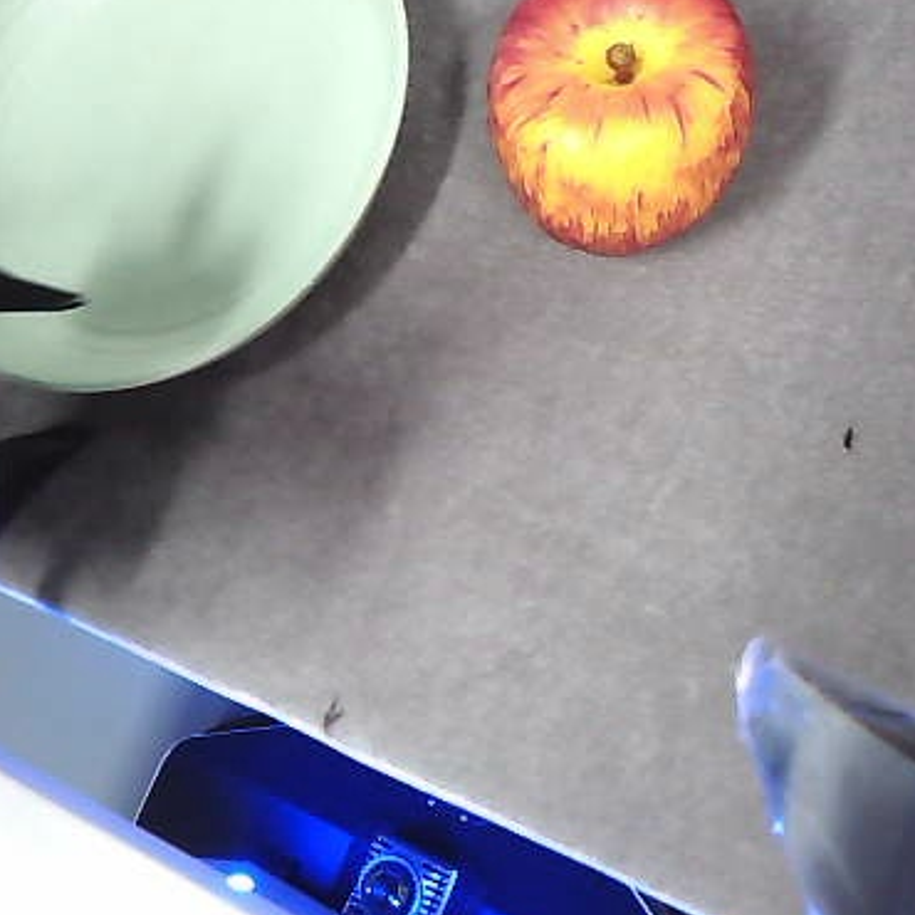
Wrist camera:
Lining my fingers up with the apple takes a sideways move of 6.3 cm to the right.
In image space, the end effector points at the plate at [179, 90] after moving up.
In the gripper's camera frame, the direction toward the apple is up.
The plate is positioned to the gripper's left.
